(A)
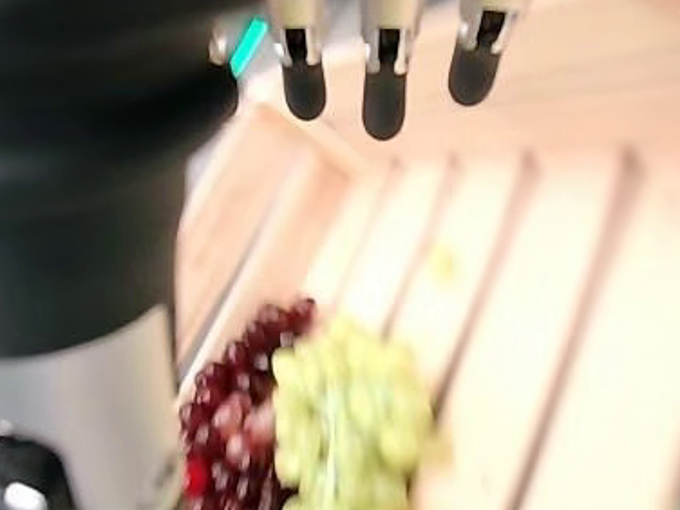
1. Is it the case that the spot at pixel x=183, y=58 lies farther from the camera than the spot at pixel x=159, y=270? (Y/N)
N
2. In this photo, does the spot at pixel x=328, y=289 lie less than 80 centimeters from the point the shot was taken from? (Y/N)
Y
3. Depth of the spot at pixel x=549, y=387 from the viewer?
approximately 32.1 centimeters
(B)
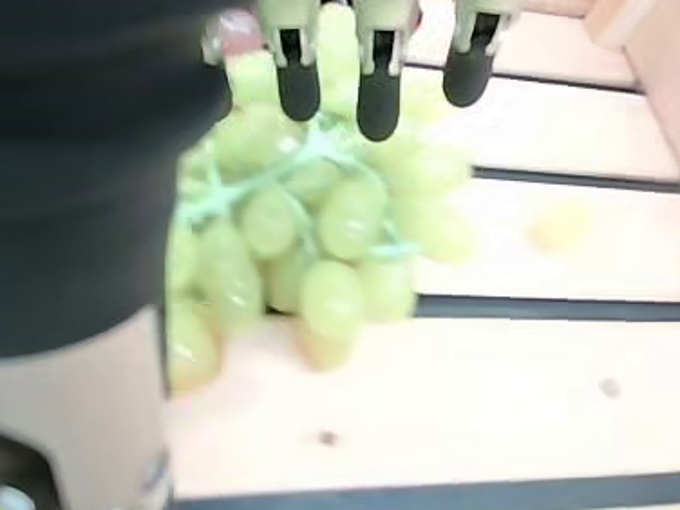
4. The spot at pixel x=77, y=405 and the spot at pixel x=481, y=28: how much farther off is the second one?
approximately 7.6 centimeters
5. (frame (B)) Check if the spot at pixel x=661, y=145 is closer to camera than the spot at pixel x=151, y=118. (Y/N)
N
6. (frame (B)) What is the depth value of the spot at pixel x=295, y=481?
approximately 18.7 centimeters
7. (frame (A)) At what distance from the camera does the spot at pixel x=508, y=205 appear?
approximately 39.3 centimeters
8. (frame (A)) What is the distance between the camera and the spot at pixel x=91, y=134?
approximately 6.1 centimeters
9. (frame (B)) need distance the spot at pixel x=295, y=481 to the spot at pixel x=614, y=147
approximately 24.5 centimeters
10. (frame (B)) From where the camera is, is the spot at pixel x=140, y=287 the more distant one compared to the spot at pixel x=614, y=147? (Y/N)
N
